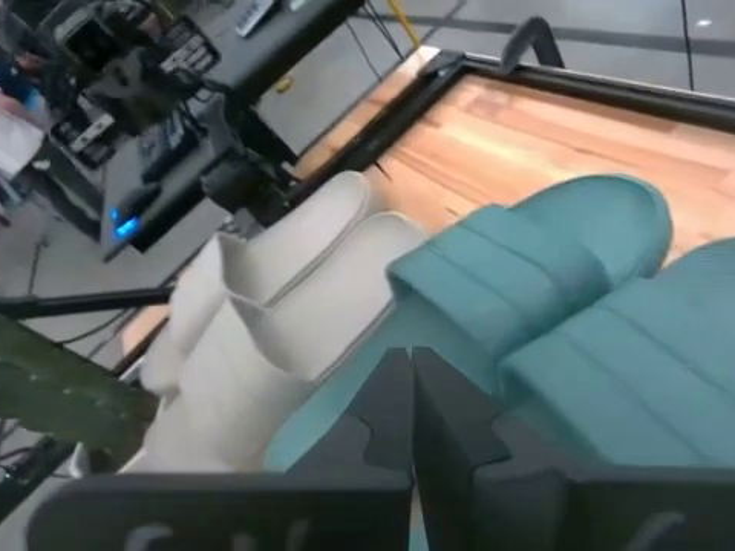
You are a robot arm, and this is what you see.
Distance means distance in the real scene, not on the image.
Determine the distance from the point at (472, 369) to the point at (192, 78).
437 mm

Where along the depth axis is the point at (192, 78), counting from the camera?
Estimated at 518 mm.

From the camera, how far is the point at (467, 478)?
About 65 mm from the camera.

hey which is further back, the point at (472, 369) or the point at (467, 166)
Farther: the point at (467, 166)

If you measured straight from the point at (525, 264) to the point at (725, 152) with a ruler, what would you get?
341 mm or so.

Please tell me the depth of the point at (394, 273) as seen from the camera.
About 280 mm.

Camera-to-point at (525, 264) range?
I'd estimate 239 mm.

